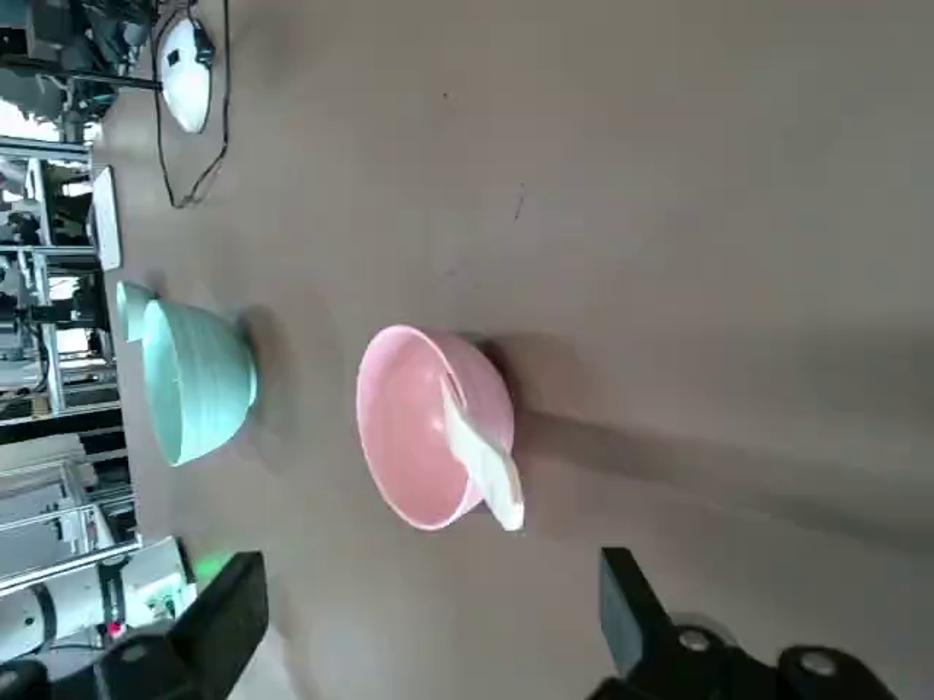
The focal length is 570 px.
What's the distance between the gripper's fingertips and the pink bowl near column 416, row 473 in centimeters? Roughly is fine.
21 cm
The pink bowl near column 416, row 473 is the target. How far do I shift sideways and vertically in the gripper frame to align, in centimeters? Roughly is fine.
3 cm to the left; 5 cm down
